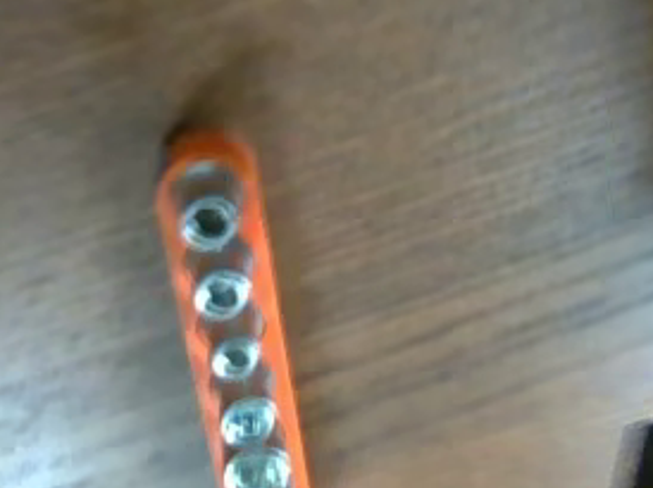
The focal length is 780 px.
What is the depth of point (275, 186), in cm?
13.4
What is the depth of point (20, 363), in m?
0.145
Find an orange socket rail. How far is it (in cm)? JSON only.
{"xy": [213, 222], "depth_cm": 11.8}
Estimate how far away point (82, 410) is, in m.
0.151
